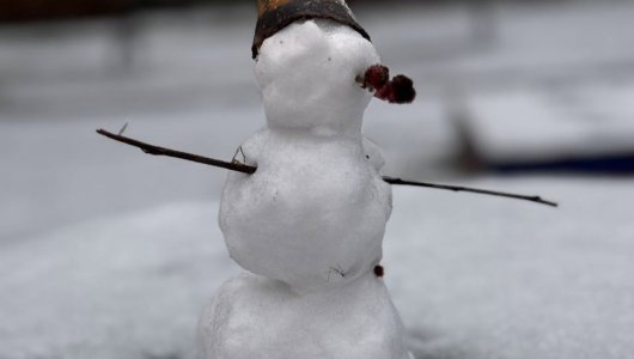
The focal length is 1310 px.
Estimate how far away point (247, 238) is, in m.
0.443
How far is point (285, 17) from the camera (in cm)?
43.7
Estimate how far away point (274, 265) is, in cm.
44.5
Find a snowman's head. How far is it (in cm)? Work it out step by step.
Position in the image: (315, 77)
Endpoints: (263, 96), (376, 53)
Span in the image = sqrt((376 - 263)^2 + (96 - 53)^2) = 121 px
Actual span: about 4.0 cm
Distance from the camera = focal length * actual span / span in the image = 1310 * 4.0 / 121 = 43.3 cm
